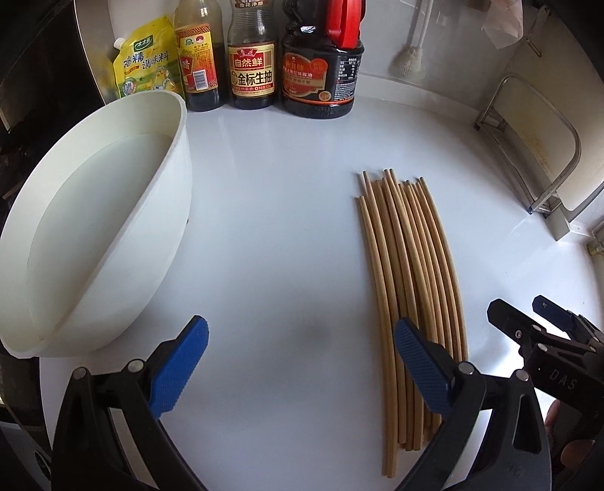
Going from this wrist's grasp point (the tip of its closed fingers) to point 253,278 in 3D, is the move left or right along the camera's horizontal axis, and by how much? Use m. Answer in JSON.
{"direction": "left", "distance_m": 0.035}

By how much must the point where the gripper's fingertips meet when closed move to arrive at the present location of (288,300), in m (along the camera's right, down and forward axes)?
(-0.009, -0.001, 0.031)

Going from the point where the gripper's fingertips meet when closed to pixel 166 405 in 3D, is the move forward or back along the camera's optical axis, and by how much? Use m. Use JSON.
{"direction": "back", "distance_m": 0.071}

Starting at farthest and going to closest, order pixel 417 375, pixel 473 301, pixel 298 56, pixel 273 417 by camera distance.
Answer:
pixel 298 56
pixel 473 301
pixel 273 417
pixel 417 375

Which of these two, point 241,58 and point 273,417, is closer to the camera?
point 273,417

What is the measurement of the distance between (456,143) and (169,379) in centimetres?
42.1

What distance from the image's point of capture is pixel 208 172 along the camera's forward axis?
0.21m

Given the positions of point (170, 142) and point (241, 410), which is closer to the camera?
point (241, 410)

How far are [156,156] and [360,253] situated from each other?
22.2 centimetres

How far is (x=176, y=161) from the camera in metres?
0.12

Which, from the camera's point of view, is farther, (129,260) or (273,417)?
(273,417)

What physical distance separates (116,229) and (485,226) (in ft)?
1.24

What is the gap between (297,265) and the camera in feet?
0.57

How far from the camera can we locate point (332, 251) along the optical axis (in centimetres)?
18.0

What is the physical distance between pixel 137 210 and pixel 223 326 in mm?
96

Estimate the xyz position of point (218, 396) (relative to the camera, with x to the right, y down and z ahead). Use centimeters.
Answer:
(-5.6, 9.7, 12.8)

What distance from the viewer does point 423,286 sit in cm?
15.8

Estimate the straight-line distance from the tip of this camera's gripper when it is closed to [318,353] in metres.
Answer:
0.04

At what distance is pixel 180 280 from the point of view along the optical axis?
0.16 meters

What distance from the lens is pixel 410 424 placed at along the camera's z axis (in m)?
0.12

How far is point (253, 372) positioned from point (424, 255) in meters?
0.16

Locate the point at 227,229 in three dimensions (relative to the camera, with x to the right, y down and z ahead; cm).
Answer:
(-6.1, -1.9, 18.4)

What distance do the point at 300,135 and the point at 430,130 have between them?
0.691 ft

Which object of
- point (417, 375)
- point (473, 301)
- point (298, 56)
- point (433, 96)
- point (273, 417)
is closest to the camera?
point (417, 375)

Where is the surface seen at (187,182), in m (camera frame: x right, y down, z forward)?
(-0.087, -0.053, 0.156)

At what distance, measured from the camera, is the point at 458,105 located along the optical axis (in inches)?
11.49

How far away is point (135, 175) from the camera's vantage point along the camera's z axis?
0.587ft
